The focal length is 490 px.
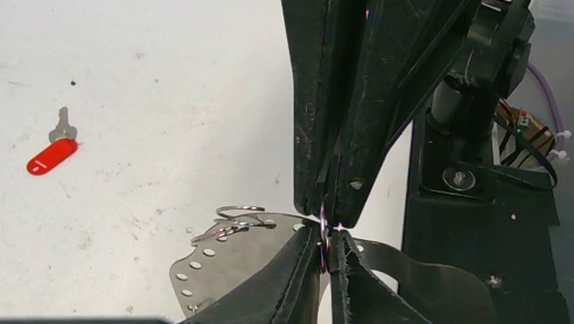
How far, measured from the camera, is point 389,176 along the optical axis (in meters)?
0.457

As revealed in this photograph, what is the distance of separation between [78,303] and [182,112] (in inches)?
8.61

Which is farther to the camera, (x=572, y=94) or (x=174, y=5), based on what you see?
(x=174, y=5)

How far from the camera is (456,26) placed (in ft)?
0.503

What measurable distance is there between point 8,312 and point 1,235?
0.075 metres

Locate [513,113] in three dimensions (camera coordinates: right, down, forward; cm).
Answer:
(24.6, -5.3, 51.1)

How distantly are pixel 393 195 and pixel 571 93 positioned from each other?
275 millimetres

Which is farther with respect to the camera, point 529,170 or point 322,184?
point 529,170

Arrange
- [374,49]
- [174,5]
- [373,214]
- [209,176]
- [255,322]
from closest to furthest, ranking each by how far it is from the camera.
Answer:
[255,322] → [374,49] → [373,214] → [209,176] → [174,5]

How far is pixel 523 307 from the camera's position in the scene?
1.166 ft

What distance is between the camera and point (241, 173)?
0.463 metres

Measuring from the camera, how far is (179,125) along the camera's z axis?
1.673 ft

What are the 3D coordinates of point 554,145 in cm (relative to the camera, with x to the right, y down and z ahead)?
(27.3, -1.7, 47.4)

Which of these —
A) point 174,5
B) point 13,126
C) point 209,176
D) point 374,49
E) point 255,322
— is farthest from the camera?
point 174,5

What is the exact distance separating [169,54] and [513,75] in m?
0.384

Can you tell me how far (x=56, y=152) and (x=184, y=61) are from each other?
176mm

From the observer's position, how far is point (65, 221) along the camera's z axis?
1.409ft

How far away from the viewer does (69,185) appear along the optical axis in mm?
456

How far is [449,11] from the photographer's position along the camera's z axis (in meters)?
0.137

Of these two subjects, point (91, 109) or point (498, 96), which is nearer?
point (498, 96)

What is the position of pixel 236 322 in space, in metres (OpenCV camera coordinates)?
(-0.008, 0.026, 0.079)

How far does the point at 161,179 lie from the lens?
46.0cm

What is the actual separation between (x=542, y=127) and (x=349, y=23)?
1.484 feet
